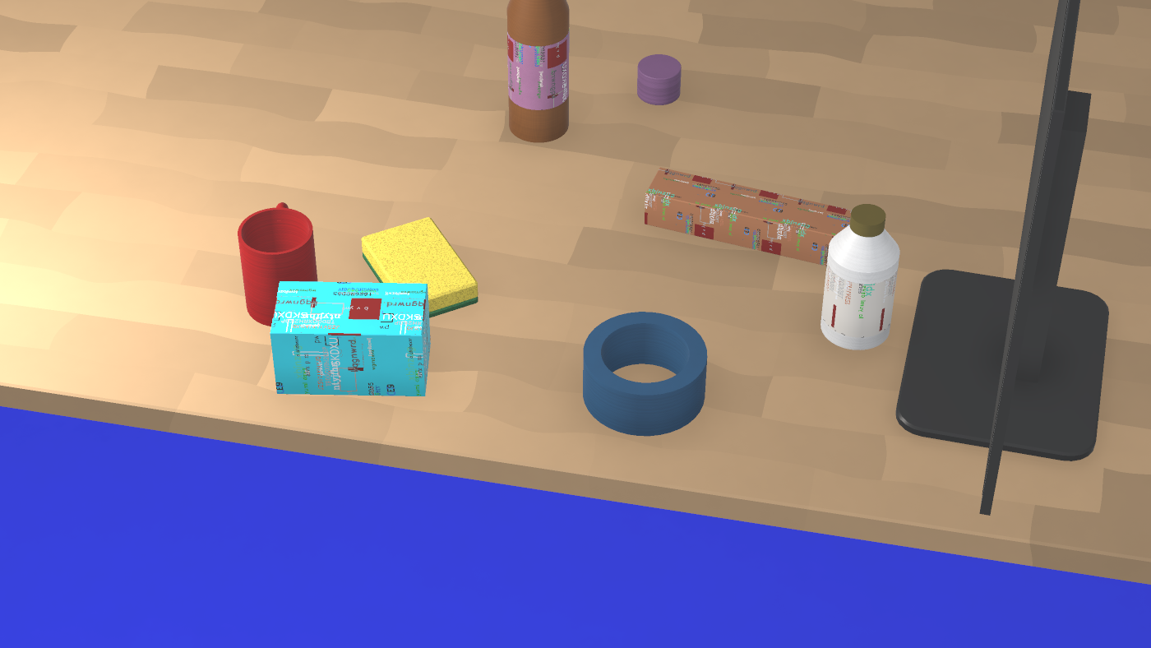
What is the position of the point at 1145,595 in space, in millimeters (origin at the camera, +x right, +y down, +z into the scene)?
(758, 361, 2958)

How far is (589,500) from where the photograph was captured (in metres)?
3.084

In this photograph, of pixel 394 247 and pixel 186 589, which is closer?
pixel 394 247

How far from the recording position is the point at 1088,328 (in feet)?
6.532

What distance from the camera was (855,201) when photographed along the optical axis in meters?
2.142

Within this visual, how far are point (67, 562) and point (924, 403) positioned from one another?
4.849ft

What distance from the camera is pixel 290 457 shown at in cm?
314.3

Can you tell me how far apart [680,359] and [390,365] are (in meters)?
0.252

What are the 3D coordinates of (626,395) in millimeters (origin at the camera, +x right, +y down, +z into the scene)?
(43, 60, 1872)

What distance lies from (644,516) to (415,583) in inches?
13.12

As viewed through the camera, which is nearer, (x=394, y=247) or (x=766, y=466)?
(x=766, y=466)

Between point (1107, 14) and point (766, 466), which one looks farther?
point (1107, 14)

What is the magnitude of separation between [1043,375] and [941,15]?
1.899 ft

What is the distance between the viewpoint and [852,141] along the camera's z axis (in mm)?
2214

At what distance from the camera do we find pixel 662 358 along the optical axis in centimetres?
195.8

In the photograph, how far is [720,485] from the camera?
185.6cm

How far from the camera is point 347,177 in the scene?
2167mm
